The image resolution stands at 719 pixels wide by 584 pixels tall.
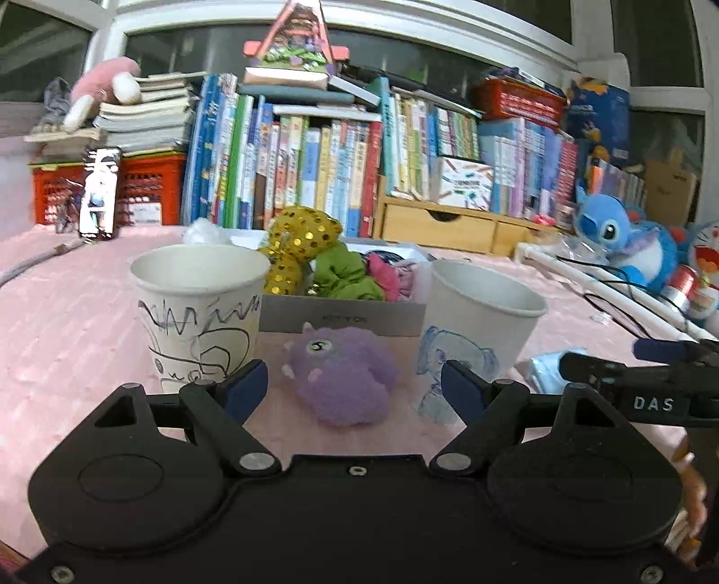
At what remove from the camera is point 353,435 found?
0.578 feet

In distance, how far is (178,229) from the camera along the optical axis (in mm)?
518

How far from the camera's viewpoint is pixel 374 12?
2.029 ft

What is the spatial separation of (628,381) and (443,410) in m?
0.111

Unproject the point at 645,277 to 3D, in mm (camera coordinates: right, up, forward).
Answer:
(576, 10, 489)

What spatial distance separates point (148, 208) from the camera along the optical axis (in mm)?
509

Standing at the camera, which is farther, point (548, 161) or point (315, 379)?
point (548, 161)

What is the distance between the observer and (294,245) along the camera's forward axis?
297mm

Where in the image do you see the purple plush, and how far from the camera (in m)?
(343, 382), 0.180 m

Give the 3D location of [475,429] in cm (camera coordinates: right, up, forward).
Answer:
(2.7, -3.4, 7.0)

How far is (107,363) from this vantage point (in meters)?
0.186

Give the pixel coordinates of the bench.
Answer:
(68, 322)

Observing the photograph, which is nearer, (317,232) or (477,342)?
(477,342)

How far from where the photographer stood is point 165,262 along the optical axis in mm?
165

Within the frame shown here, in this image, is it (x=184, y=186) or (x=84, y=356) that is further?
(x=184, y=186)

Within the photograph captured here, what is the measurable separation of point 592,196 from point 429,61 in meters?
0.547

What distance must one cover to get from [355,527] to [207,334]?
0.115m

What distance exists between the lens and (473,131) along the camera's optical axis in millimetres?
647

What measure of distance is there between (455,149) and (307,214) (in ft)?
1.590
